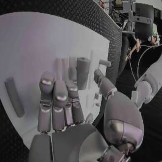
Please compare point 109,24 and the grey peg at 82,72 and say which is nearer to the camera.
grey peg at 82,72

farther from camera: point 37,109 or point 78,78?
point 78,78

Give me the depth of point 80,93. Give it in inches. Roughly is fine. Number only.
8

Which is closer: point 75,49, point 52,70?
point 52,70

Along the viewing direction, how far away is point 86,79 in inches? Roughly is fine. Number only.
6

